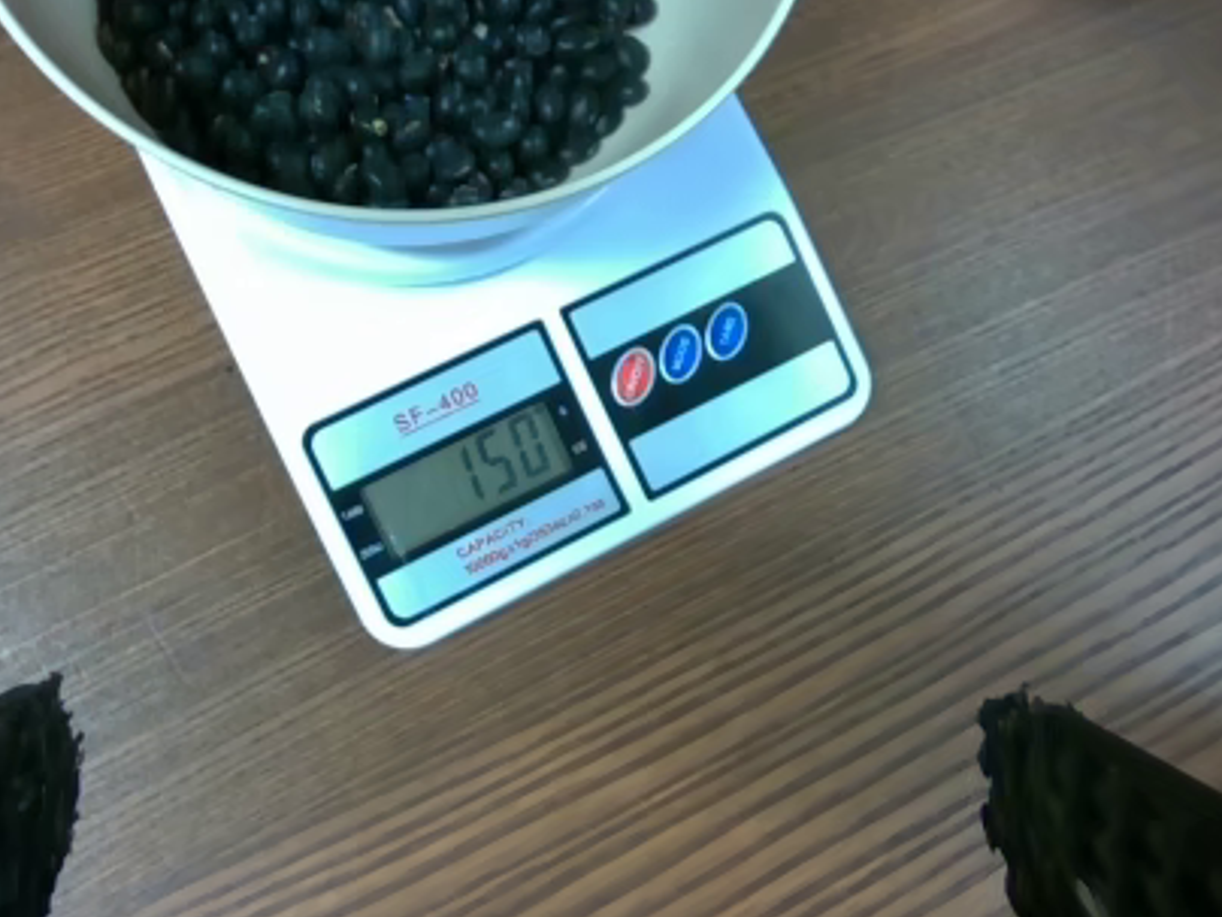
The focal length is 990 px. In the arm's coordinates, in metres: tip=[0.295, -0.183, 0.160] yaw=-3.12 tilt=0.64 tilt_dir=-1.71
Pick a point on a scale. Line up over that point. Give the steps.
Scale: pixel (748, 349)
Going straight down, the gripper lands at: (476, 633)
Error right in the image ≈ 0.072 m
Error up in the image ≈ 0.075 m
Image right, in the arm's axes = (cos(yaw), sin(yaw)) = (cos(-3.12), sin(-3.12)) = (-1.000, -0.022)
Image up, in the arm's axes = (-sin(yaw), cos(yaw)) = (0.022, -1.000)
Move = error right × image right + error up × image up = 0.072 × (-1.000, -0.022) + 0.075 × (0.022, -1.000) = (-0.070, -0.077) m
Goal = tip + move = (0.295, -0.183) + (-0.070, -0.077) = (0.225, -0.260) m
Length of the move = √((-0.070)² + (-0.077)²) = 0.104 m
Lined up before the move (within 0.02 m)? 0.104 ≥ 0.02, so no
